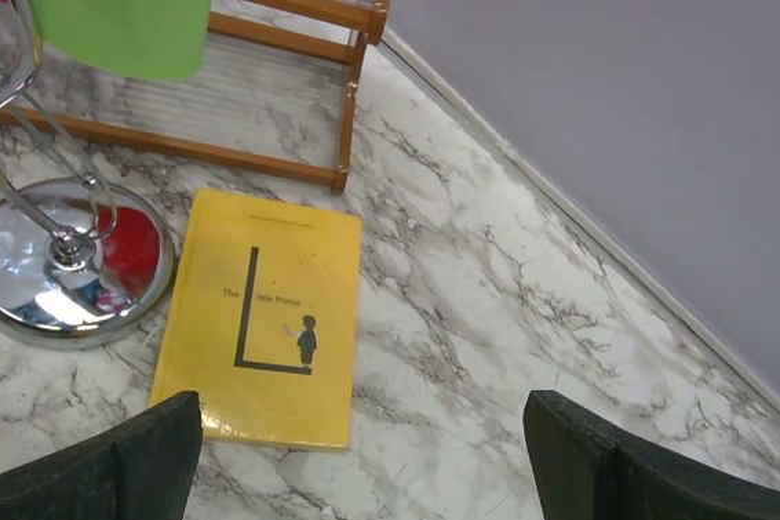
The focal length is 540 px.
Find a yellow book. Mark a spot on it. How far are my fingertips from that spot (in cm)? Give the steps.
Where the fingertips would meet: at (363, 400), depth: about 14.9 cm
Yellow book: at (258, 338), depth: about 43.1 cm
Ahead = object depth - fingertip depth = 43.1 - 14.9 = 28.2 cm
Right of the fingertips: about -9.6 cm
Down from the fingertips: about -1.4 cm
Total distance = sqrt(ahead^2 + right^2 + down^2) = sqrt(28.2^2 + (-9.6)^2 + (-1.4)^2) = 29.8 cm
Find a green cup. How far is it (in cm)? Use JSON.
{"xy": [152, 40], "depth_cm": 24.7}
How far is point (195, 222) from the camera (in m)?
0.458
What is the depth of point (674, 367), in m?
0.550
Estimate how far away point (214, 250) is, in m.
0.451
